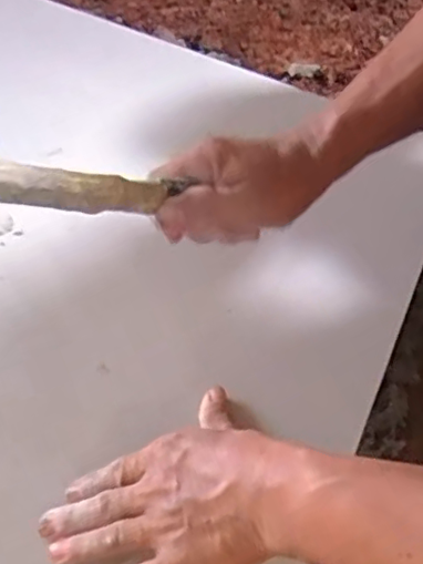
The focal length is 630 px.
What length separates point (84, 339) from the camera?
1.616 ft

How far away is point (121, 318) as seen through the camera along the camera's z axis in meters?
0.505

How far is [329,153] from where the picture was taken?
1.276 feet

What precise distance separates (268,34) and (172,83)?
0.182 meters

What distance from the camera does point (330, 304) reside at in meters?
0.532

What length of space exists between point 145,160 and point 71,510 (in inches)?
13.57

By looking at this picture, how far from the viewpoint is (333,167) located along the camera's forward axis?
395 mm

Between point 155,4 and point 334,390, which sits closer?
point 334,390

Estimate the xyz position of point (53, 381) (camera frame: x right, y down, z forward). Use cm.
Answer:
(-11.5, 7.2, 47.5)

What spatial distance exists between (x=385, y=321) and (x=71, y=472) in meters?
0.269

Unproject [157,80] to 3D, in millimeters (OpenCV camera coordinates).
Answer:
(-60, -225, 682)

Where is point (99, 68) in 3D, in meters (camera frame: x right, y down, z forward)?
(-0.127, -0.241, 0.689)

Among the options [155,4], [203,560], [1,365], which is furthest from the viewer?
[155,4]

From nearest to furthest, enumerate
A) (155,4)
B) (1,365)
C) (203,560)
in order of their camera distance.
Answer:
(203,560) < (1,365) < (155,4)

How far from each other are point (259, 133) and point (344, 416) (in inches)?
12.62

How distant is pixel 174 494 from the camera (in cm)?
37.8

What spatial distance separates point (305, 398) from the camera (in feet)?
1.613

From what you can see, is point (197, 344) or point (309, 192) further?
point (197, 344)

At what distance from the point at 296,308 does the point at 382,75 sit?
216 millimetres

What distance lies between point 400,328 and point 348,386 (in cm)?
6.8

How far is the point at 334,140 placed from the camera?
38.6 cm

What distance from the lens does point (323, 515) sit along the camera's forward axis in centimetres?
31.3

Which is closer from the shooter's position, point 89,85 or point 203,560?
point 203,560
